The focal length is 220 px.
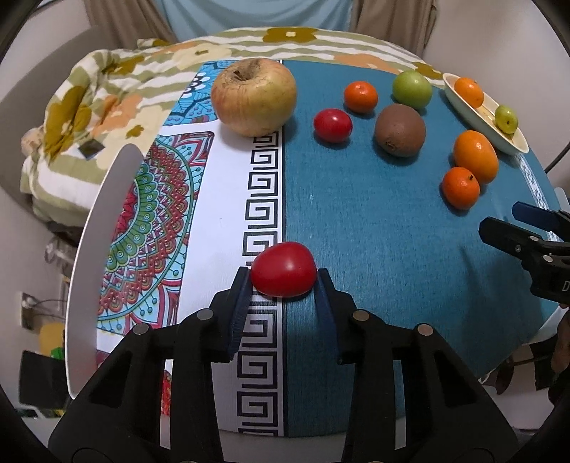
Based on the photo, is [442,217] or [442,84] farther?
[442,84]

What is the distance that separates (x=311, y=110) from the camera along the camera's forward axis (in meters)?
0.206

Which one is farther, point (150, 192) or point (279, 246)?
point (150, 192)

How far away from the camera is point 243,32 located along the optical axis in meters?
0.819

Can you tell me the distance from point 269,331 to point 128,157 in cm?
16.5

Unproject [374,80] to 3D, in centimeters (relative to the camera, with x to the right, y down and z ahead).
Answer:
(13.4, -20.4, 25.7)

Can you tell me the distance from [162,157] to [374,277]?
0.198m

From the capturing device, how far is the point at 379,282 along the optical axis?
0.125 m

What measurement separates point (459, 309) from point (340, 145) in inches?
6.59

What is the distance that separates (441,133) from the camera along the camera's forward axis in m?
0.201

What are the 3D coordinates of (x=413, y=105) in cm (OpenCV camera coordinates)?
(15.9, -13.8, 20.9)

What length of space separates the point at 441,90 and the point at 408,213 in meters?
0.326

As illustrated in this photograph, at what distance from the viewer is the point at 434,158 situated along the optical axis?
18.0cm

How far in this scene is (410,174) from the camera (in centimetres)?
16.8

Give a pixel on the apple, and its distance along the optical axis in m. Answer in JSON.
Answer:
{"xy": [254, 96], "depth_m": 0.137}

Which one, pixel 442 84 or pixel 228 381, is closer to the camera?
pixel 228 381

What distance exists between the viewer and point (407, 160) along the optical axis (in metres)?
0.175

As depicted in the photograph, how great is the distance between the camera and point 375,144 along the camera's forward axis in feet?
0.602
